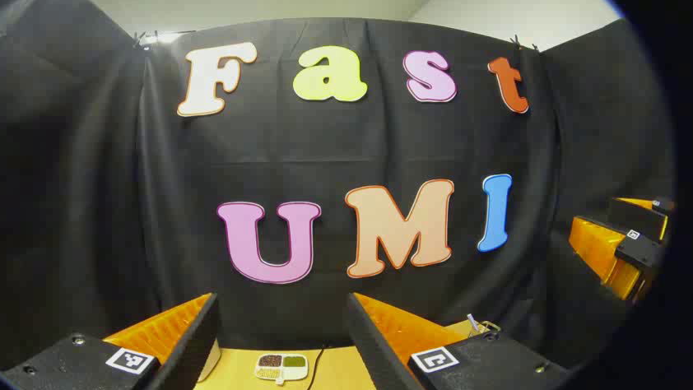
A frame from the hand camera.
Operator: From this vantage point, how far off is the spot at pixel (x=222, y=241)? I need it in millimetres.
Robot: 644 millimetres
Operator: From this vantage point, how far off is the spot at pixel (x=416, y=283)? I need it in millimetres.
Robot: 759 millimetres
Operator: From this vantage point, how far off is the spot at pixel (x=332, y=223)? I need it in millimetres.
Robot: 698 millimetres
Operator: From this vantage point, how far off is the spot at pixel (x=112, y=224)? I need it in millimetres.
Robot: 465 millimetres
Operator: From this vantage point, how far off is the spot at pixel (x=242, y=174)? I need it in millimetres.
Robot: 650 millimetres
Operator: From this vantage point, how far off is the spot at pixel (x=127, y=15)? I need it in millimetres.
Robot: 888 millimetres
